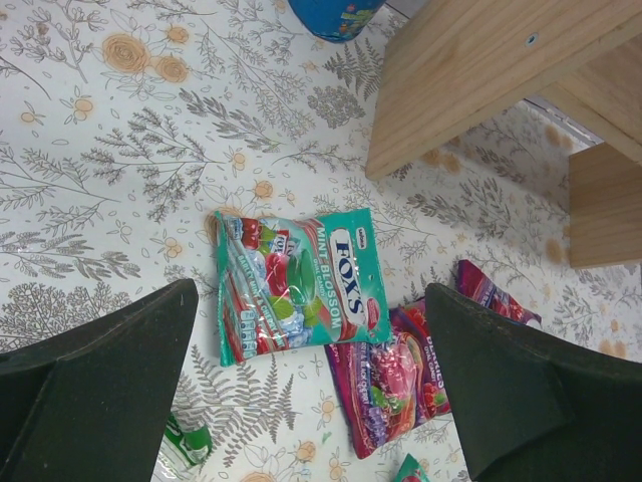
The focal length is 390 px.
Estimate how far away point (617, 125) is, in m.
0.303
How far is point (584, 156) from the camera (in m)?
0.635
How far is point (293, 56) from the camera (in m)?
0.439
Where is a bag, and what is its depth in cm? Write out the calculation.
Pixel: (302, 285)
Opposite edges: (218, 289), (382, 278)
Size in pixels = √((382 − 218)² + (289 − 278)²) = 164 px
True size ≈ 16.2 cm
Distance = focal length × true size / size in pixels = 390 × 16.2 / 164 = 38.5 cm
